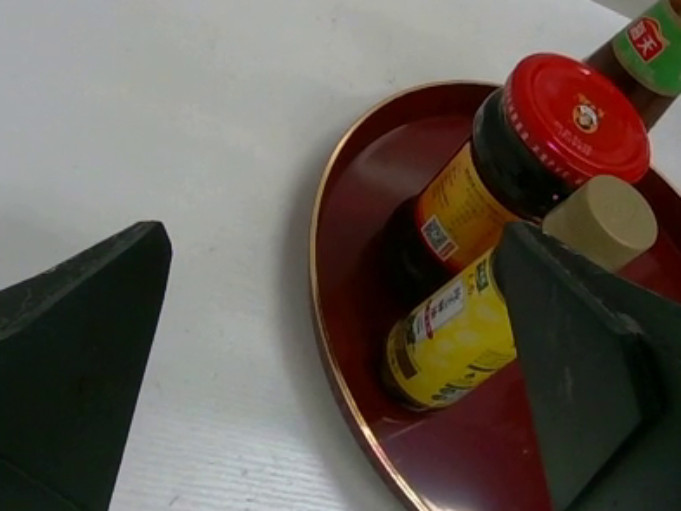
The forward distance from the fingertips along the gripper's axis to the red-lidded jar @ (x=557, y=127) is 9.1 cm.
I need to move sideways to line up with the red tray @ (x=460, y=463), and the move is 5.4 cm right.
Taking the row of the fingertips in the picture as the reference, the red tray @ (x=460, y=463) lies below it.
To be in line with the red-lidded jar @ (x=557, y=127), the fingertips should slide 8.2 cm right.
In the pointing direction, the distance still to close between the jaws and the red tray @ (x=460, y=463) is 0.7 cm.
